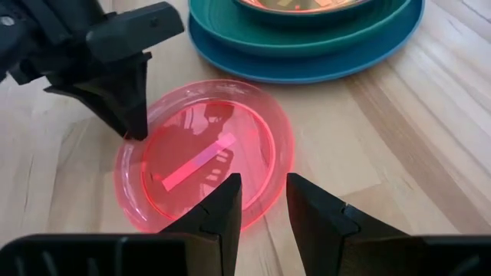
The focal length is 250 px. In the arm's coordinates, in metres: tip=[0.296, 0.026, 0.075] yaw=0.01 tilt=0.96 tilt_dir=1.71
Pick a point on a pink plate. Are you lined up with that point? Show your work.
Pink plate: at (220, 135)
Spot straight below the gripper: (278, 229)
Gap right in the picture ≈ -0.047 m
Gap up in the picture ≈ 0.085 m
Picture right, in the arm's axes = (cos(yaw), sin(yaw)) = (cos(0.01), sin(0.01)) = (1.000, 0.010)
Picture up, in the arm's axes = (-sin(yaw), cos(yaw)) = (-0.010, 1.000)
Move = gap right × picture right + gap up × picture up = -0.047 × (1.000, 0.010) + 0.085 × (-0.010, 1.000) = (-0.048, 0.085) m
Goal = tip + move = (0.296, 0.026) + (-0.048, 0.085) = (0.248, 0.111) m
Length of the move = √((-0.048)² + 0.085²) = 0.098 m
Lined up (within 0.02 m)? 0.098 ≥ 0.02, so no
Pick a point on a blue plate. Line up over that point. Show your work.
Blue plate: at (309, 70)
Spot straight below the gripper: (278, 229)
Gap right in the picture ≈ 0.039 m
Gap up in the picture ≈ 0.138 m
Picture right, in the arm's axes = (cos(yaw), sin(yaw)) = (cos(0.01), sin(0.01)) = (1.000, 0.010)
Picture up, in the arm's axes = (-sin(yaw), cos(yaw)) = (-0.010, 1.000)
Move = gap right × picture right + gap up × picture up = 0.039 × (1.000, 0.010) + 0.138 × (-0.010, 1.000) = (0.038, 0.138) m
Goal = tip + move = (0.296, 0.026) + (0.038, 0.138) = (0.334, 0.164) m
Length of the move = √(0.038² + 0.138²) = 0.143 m
Lined up before moving (within 0.02 m)? 0.143 ≥ 0.02, so no
